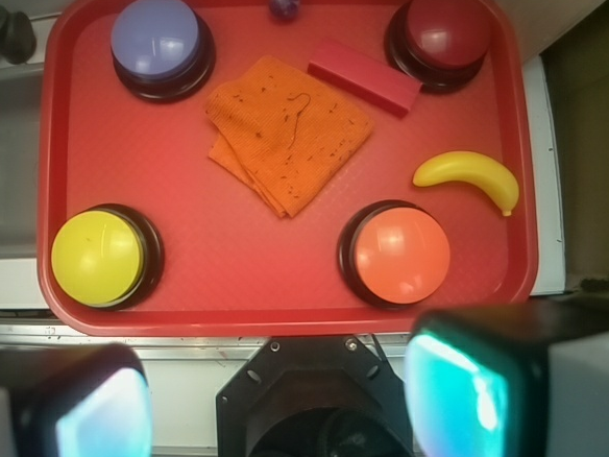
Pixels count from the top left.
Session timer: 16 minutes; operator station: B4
> distance camera point <529, 162>
I need it in cm. Reply in plain English.
In this image, the depth of point <529, 162> is roughly 29.3 centimetres.
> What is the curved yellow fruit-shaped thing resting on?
The yellow banana is resting on the red tray.
> distance from camera to the folded orange cloth near <289, 134>? I need it in cm. Reply in plain English.
The picture puts the folded orange cloth near <289, 134> at a depth of 28.0 centimetres.
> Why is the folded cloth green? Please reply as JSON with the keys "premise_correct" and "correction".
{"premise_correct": false, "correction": "The folded cloth is orange, not green."}
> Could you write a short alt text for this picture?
A red tray seen from above holds colorful dome buttons, a cloth and a few small objects.
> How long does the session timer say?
The session timer says 16 minutes.
> Give me the depth of the dark red dome button near <446, 33>. I need it in cm. Reply in plain English.
The dark red dome button near <446, 33> appears at a camera distance of 27.7 centimetres.
